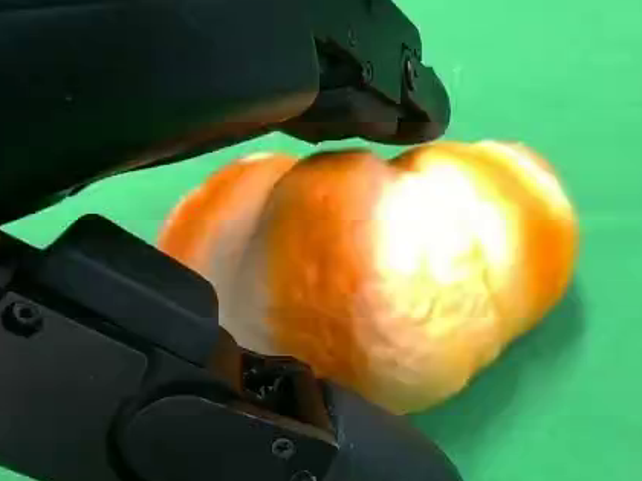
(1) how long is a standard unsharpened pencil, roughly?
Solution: About 19 cm
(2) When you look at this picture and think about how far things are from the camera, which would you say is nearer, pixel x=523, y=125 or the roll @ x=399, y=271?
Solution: roll @ x=399, y=271
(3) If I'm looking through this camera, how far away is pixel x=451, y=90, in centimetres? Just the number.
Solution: 27.8
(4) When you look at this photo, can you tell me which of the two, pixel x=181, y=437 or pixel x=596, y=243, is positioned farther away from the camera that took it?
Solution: pixel x=596, y=243
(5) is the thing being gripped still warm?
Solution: Can't tell from a photo
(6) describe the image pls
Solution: A black robot gripper has its two fingers around a glossy, lobed, golden-brown object that looks like a bread roll, against a plain green surface.
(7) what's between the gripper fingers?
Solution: A shiny golden-brown bread-like item
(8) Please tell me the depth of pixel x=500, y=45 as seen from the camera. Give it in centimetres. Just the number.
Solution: 31.7
